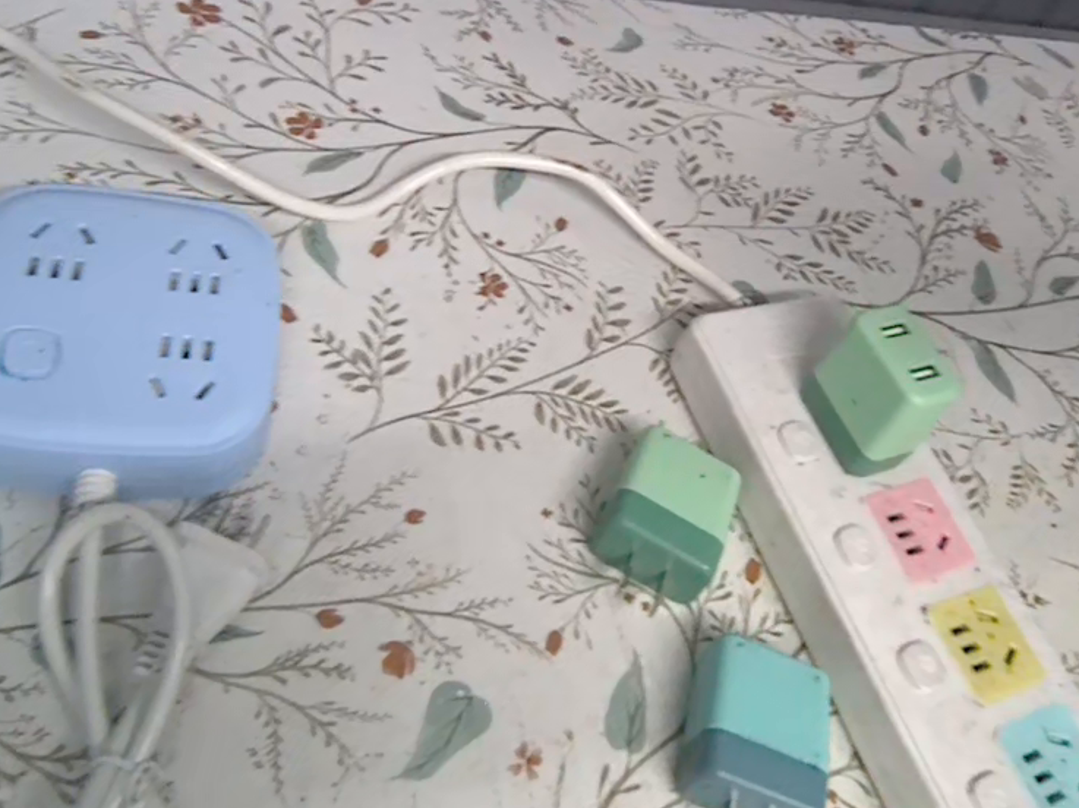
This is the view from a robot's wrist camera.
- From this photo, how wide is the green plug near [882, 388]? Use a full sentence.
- Width-wise, the green plug near [882, 388] comes in at 0.050m.
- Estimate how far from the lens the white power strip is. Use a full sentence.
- By my estimate, the white power strip is 0.349m from the camera.
